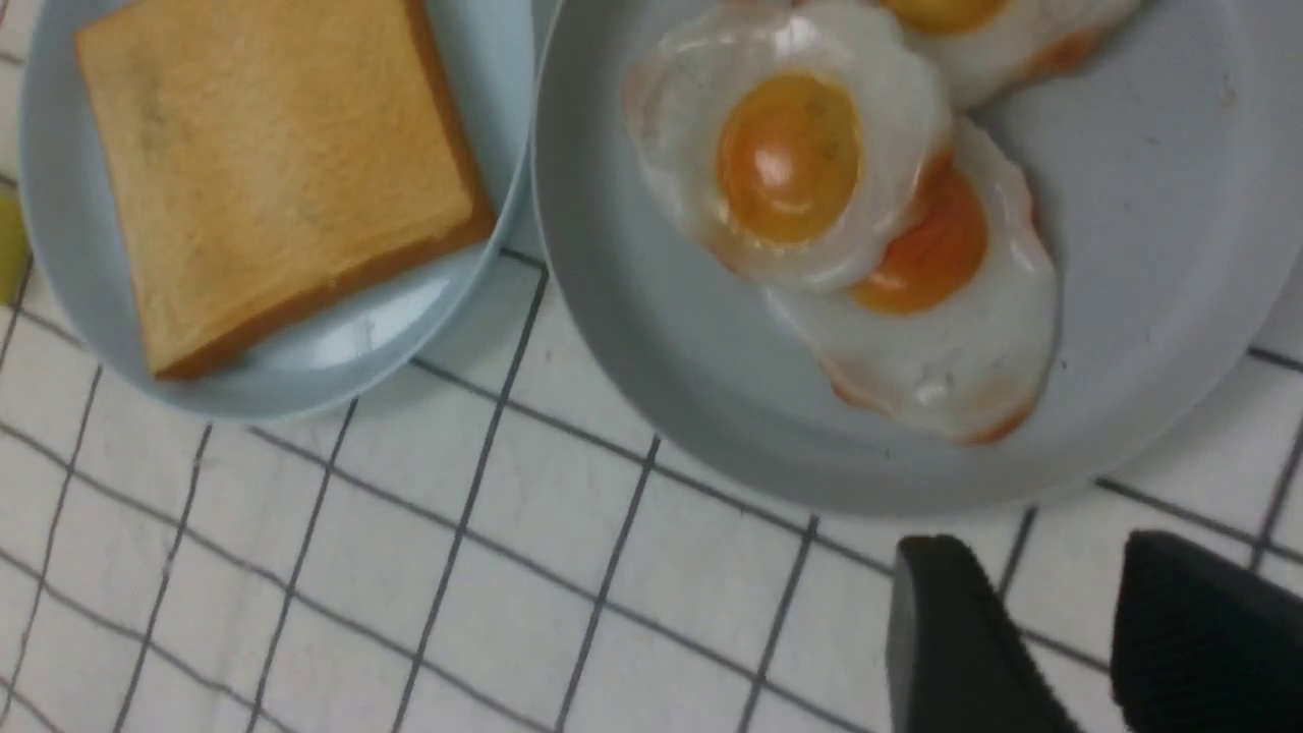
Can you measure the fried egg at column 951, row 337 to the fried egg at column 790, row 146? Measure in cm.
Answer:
6.4
